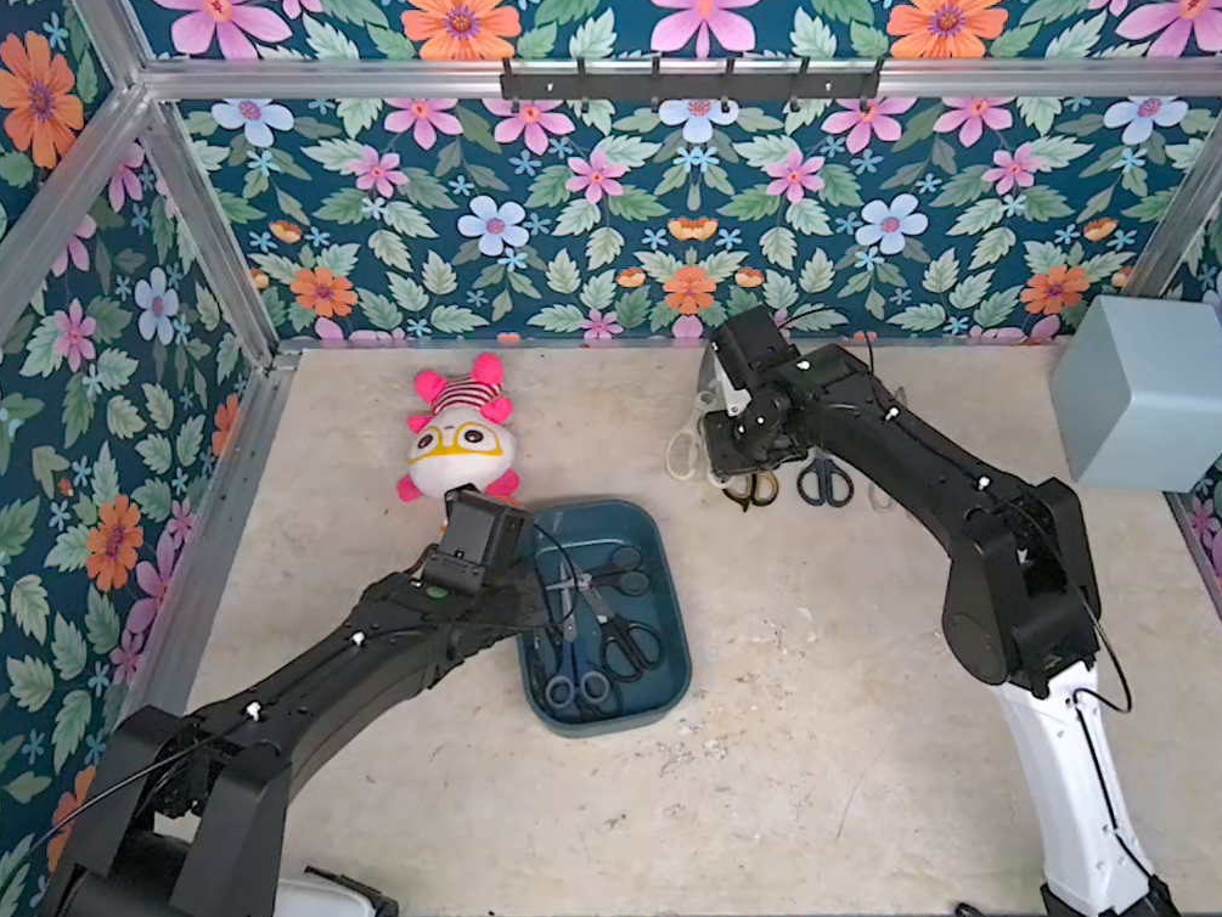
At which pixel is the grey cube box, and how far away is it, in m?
(1148, 393), 0.967 m
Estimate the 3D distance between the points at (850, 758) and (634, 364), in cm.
57.6
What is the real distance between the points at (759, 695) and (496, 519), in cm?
36.9
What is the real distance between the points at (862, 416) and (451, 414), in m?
0.549
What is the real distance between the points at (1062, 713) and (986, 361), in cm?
70.3
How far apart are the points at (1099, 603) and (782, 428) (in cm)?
27.3
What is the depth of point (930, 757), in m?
0.878
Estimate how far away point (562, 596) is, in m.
0.967
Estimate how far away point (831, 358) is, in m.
0.765
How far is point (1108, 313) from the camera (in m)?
1.043
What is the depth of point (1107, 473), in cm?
103.6
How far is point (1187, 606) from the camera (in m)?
0.981
